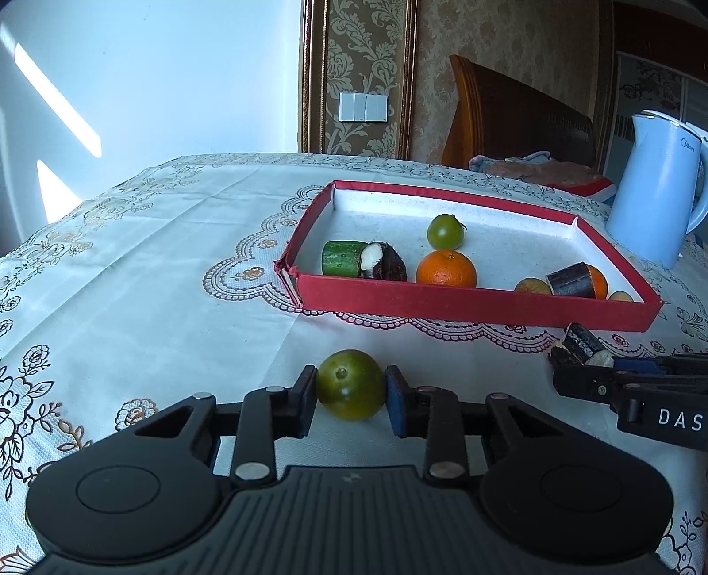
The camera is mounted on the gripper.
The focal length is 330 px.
The point at 497,120 appears at a camera distance of 116 cm.
The depth of the point at 150,381 is 16 cm.
From where the picture was taken, the point at 578,111 is about 170 cm away.
For the point at 474,290 versus the point at 173,400, closer to the camera is the point at 173,400.
In terms of distance to the camera, between the point at 69,333 and the point at 530,147 the larger belongs to the point at 530,147.
The straight-line distance between the point at 150,381 and the point at 578,111 is 271 cm.
